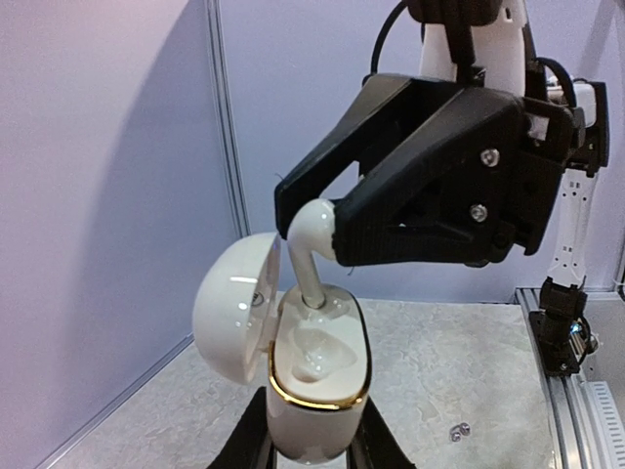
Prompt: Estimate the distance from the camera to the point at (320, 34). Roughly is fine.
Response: ~69 cm

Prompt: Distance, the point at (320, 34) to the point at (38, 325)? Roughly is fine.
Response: ~82 cm

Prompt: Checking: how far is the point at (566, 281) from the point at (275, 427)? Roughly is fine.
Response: ~58 cm

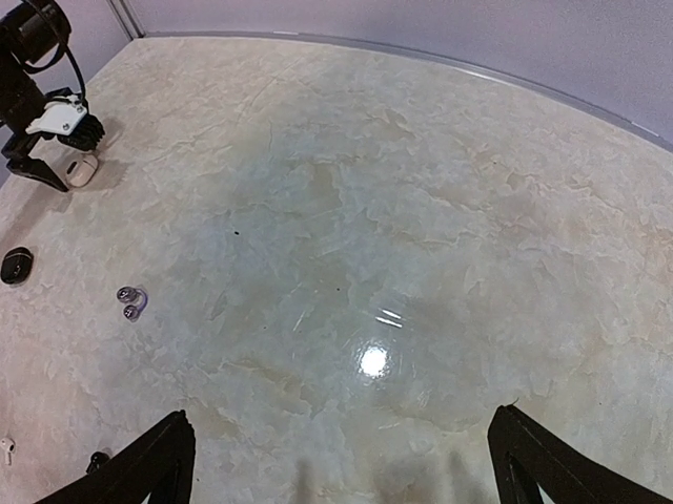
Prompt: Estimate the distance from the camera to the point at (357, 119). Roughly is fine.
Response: ~35 cm

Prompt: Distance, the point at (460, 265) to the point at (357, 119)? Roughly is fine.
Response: ~18 cm

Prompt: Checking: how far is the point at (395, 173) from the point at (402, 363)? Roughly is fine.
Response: ~16 cm

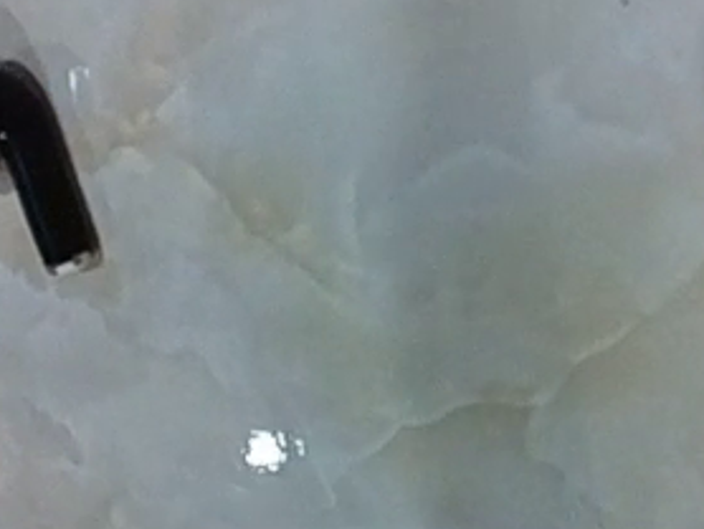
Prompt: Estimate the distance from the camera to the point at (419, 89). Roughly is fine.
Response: ~8 cm

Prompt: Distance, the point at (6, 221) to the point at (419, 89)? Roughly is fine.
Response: ~6 cm

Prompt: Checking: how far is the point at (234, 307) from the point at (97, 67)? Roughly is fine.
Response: ~3 cm

